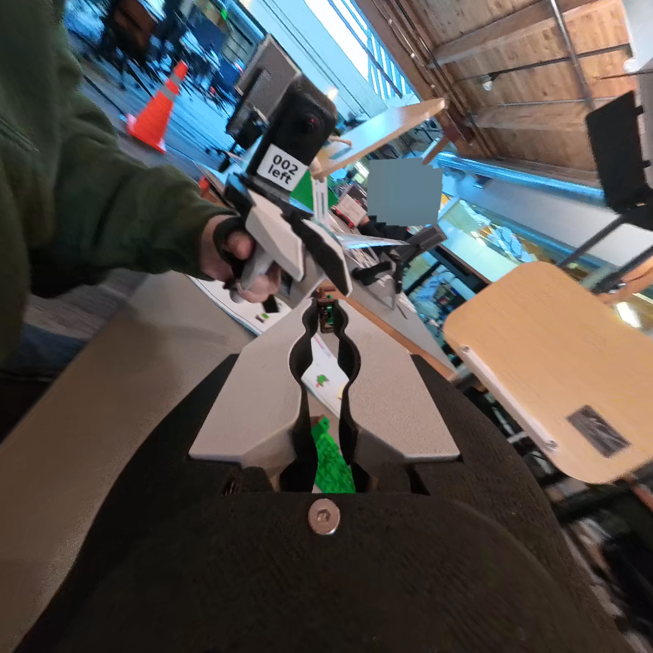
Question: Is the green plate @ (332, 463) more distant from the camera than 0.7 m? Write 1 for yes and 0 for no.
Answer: 0

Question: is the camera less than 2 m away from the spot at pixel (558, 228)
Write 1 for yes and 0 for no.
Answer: 0

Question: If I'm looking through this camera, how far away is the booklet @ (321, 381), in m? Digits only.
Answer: 0.42

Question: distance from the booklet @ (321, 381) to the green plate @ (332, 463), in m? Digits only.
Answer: 0.13

